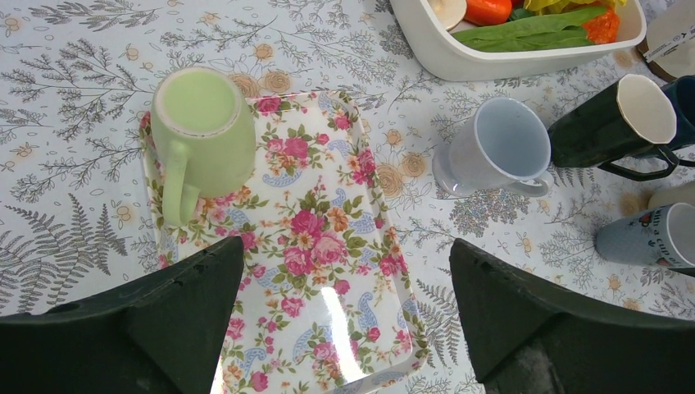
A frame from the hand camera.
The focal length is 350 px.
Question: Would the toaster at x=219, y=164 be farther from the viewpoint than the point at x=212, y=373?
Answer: no toaster in view

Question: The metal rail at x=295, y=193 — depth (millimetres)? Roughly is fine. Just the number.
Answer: not in frame

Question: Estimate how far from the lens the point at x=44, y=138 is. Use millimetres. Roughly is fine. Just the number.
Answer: 305

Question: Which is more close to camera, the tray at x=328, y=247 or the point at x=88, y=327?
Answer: point at x=88, y=327

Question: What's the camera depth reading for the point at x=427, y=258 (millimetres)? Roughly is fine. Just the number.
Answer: 377

